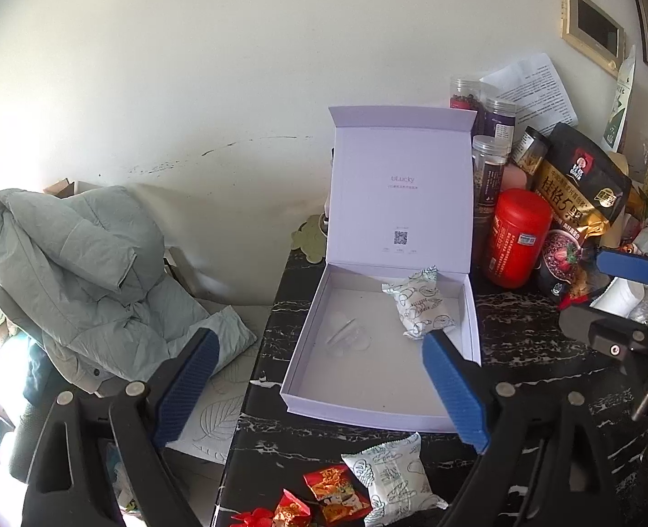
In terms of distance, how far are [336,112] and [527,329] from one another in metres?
0.460

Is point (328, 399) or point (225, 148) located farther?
point (225, 148)

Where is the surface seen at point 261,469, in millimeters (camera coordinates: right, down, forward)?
(-73, 248, 261)

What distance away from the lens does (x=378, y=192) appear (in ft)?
1.358

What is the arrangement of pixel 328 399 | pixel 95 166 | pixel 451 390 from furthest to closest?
pixel 95 166
pixel 328 399
pixel 451 390

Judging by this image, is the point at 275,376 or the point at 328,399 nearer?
the point at 328,399

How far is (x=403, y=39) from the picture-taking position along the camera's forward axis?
37.0cm

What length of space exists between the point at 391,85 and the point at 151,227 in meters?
0.700

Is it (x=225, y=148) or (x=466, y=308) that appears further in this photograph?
(x=225, y=148)

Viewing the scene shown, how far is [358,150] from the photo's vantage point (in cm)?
41.9

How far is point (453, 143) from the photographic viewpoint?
0.379 meters

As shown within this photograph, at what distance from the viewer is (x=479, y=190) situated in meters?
0.385

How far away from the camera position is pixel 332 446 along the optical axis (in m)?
0.281

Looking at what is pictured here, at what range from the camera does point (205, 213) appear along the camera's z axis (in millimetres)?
694

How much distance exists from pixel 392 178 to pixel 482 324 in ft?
0.886

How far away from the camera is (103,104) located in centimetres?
48.9

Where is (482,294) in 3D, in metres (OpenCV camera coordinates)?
(0.272, 0.056, 0.424)

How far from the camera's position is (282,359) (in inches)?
15.09

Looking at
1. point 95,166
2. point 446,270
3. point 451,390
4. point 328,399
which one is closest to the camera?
point 451,390

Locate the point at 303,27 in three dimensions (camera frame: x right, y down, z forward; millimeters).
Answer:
(-38, -434, 380)

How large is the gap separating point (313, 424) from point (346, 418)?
0.154ft

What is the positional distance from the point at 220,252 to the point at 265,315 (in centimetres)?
23.0

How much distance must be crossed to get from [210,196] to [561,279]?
789 mm
